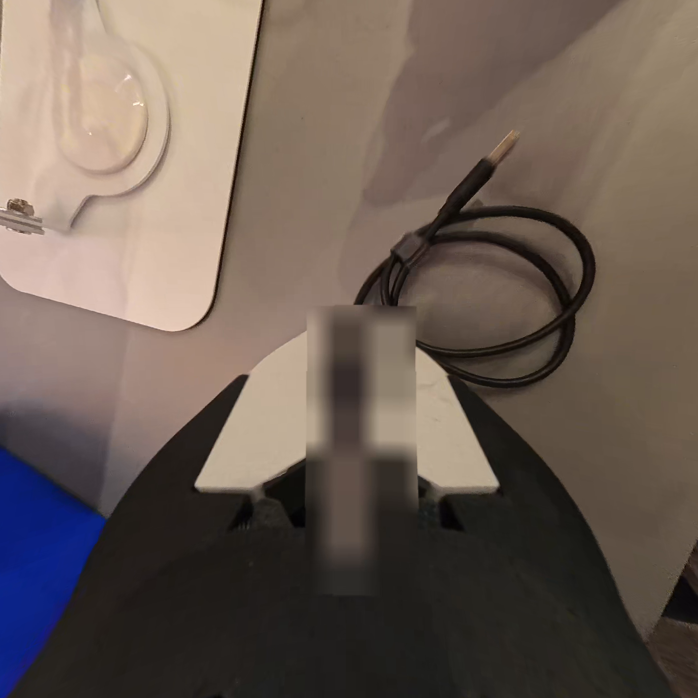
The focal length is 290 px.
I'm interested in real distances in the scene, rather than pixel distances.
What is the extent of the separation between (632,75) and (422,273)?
0.412 feet

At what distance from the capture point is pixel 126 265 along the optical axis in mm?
184

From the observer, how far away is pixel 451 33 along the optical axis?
0.474 feet

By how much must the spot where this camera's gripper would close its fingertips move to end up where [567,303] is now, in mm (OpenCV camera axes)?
(107, -12, 1)

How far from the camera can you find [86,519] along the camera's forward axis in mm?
201

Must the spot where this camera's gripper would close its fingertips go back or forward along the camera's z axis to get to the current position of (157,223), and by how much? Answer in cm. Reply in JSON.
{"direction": "forward", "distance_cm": 3.5}

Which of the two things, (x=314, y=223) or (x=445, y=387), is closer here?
(x=445, y=387)

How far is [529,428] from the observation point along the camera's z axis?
0.515 ft

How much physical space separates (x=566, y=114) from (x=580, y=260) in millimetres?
69

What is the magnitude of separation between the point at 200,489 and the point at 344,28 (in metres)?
0.22

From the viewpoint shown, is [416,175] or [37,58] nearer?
[416,175]

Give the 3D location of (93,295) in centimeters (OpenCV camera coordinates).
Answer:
(-16.6, -3.5, 19.0)

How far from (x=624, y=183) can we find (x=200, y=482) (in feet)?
0.69

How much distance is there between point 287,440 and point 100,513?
0.771 feet

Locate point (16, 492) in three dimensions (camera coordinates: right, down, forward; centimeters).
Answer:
(-22.0, 9.5, 19.4)

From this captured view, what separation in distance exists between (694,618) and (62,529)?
57.0 centimetres

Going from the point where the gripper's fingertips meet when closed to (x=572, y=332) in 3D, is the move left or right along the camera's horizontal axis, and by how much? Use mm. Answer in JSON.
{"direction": "right", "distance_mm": 110}

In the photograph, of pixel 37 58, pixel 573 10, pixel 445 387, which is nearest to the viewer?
pixel 445 387

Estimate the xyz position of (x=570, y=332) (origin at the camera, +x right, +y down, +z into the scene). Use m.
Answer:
(0.110, -0.008, 0.145)

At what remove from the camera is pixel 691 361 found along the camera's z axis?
0.464 ft

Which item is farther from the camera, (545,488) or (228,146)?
(228,146)

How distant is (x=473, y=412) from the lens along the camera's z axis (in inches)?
3.19

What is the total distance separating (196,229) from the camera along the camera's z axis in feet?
0.57

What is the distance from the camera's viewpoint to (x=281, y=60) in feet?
0.52

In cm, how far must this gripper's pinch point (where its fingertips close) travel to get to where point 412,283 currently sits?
4.6

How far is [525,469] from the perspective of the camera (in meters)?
0.07

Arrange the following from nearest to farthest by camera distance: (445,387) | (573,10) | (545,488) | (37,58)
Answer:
(545,488) → (445,387) → (573,10) → (37,58)
